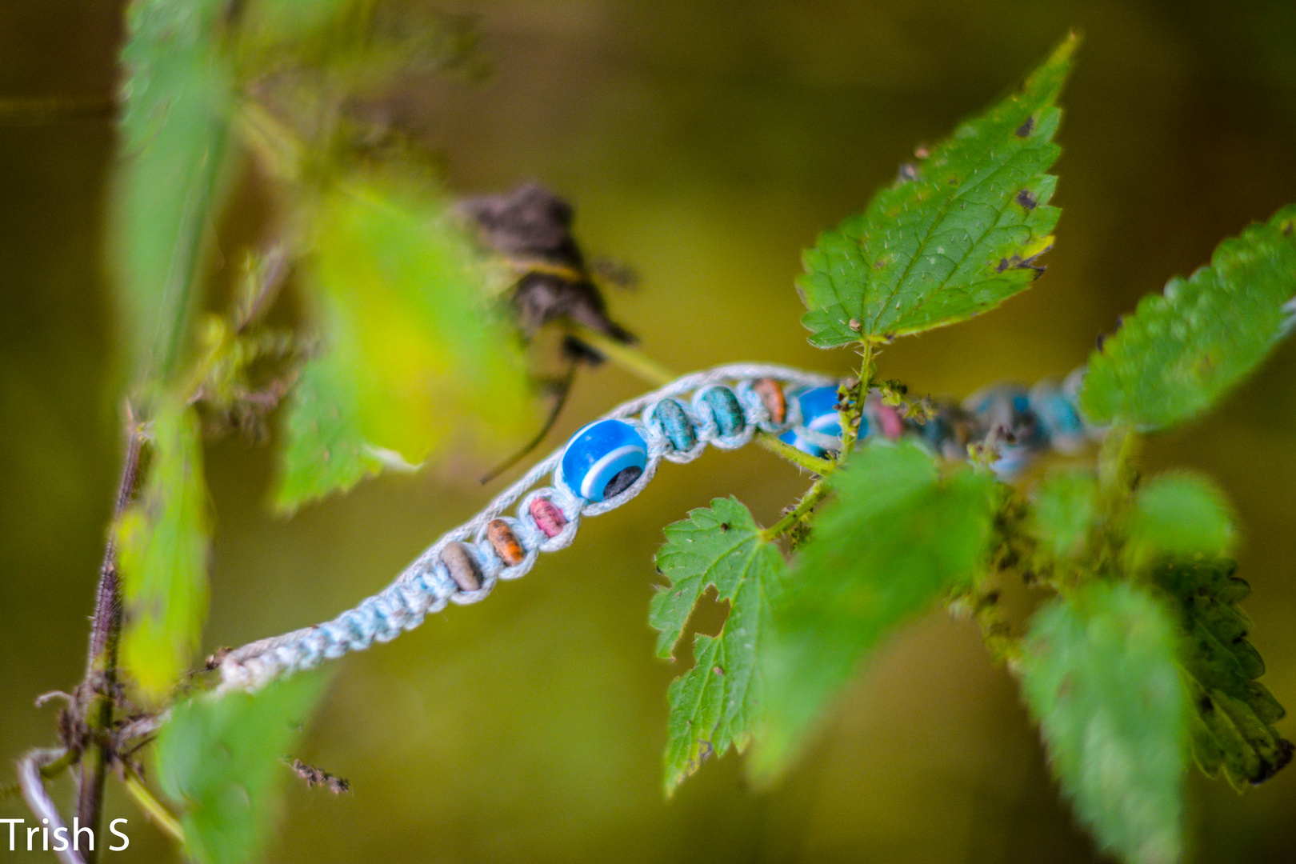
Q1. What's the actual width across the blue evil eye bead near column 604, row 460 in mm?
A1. 9 millimetres

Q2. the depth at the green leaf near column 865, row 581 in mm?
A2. 76 millimetres

